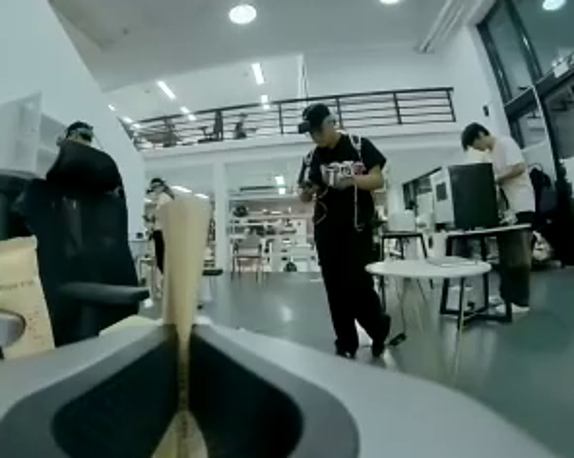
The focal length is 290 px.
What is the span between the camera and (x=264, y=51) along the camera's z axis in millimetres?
5834

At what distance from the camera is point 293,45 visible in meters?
5.824

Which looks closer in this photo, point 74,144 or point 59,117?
point 74,144

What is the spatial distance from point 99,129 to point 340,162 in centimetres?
301.3

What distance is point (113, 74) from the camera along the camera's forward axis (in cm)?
560.5

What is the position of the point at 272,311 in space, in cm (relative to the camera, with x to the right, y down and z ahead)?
(-13.1, 86.3, 308.8)

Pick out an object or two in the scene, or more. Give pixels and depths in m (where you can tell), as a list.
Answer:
- railed mezzanine [270, 111]: 5.991 m
- round white table [427, 268]

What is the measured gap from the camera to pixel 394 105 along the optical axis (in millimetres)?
5773

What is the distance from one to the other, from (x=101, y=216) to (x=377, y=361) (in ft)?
5.760

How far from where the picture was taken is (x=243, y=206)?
236.94 inches

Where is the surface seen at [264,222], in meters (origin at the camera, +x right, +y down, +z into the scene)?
(-0.438, -0.133, 5.945)

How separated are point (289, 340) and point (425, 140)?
5.079m

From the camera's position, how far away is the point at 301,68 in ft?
20.010

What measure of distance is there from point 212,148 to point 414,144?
4.043 meters

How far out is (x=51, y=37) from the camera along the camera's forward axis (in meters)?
1.969

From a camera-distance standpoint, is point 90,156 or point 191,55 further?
point 191,55

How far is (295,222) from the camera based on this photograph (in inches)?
240.57

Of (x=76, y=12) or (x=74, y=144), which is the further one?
(x=76, y=12)
